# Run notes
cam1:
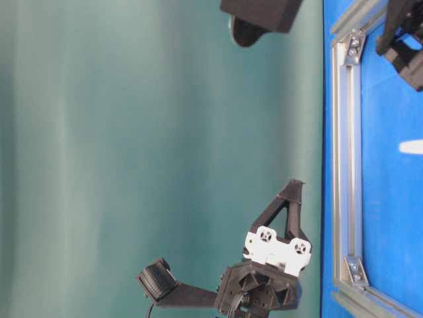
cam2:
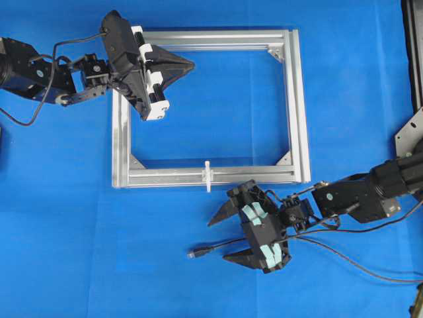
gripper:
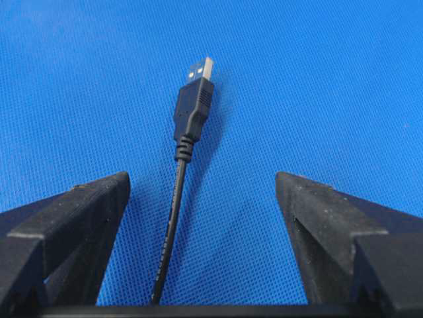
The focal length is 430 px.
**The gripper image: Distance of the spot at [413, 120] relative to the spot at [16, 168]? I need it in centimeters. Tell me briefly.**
About 17.6 cm.

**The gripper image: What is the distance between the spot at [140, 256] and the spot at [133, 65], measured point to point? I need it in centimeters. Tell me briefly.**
8.6 cm or so.

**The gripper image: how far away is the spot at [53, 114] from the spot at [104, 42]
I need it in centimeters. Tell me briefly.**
Roughly 4.2 cm.

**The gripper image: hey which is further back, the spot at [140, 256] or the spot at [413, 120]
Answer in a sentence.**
The spot at [413, 120], it's more distant.

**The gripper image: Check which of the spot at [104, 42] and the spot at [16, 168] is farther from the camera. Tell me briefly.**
Probably the spot at [104, 42].

